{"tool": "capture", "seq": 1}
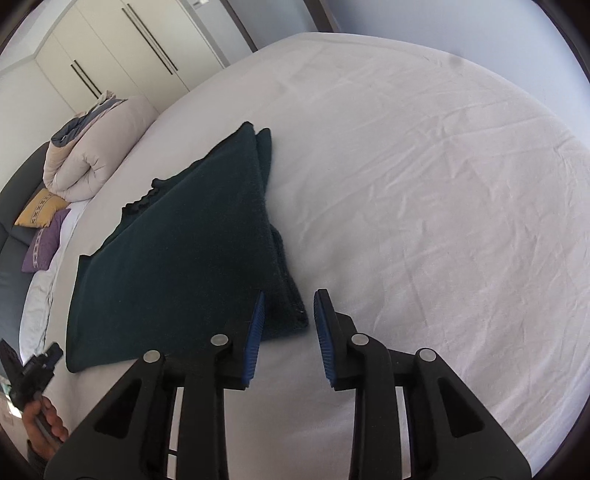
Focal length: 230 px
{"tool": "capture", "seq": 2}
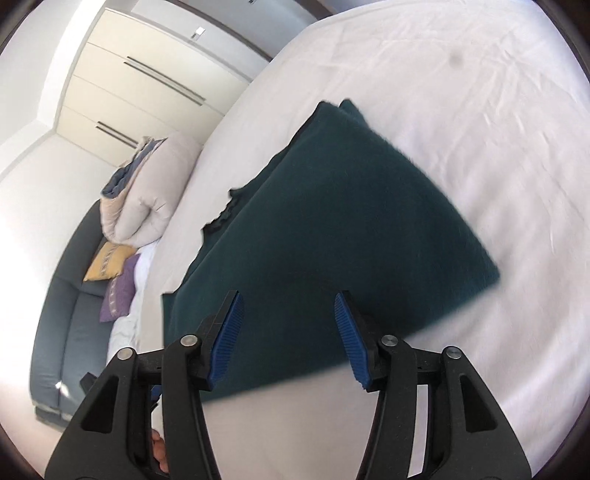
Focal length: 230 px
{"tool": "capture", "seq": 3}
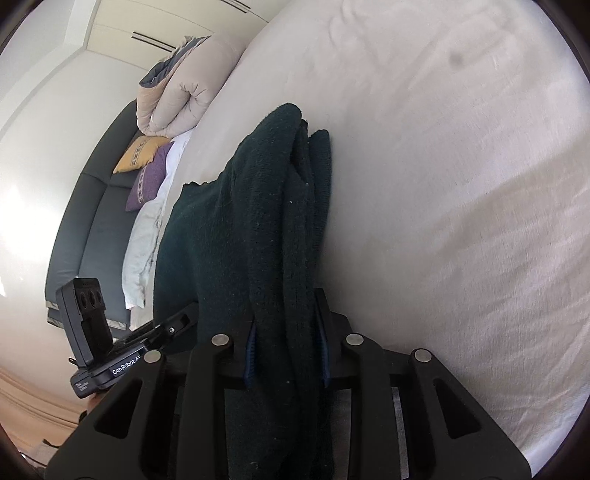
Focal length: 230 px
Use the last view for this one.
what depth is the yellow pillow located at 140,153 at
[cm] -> 119.5
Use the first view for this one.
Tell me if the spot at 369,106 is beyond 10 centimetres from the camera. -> Yes.
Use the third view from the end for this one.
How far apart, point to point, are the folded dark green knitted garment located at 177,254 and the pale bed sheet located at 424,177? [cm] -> 22.5
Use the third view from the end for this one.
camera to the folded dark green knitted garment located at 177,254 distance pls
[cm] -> 19.4
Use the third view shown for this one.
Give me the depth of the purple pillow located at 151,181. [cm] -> 114.1
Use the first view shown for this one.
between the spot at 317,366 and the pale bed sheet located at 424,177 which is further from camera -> pale bed sheet located at 424,177
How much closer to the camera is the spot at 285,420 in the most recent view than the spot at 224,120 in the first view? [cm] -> 31.8
